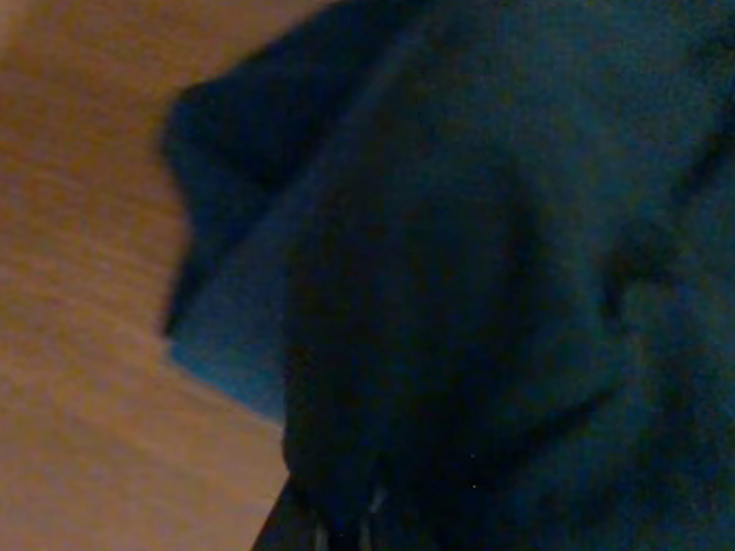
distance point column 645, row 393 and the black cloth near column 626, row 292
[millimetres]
33 mm or so.
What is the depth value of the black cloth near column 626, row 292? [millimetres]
Roughly 224 mm.
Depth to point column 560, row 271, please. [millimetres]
217 mm or so.
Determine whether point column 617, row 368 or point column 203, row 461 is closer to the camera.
Point column 617, row 368, by the look of it.
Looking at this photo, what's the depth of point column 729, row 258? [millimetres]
233 mm or so.
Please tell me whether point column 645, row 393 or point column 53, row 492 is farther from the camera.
That's point column 53, row 492.
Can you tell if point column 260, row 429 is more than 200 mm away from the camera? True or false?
true
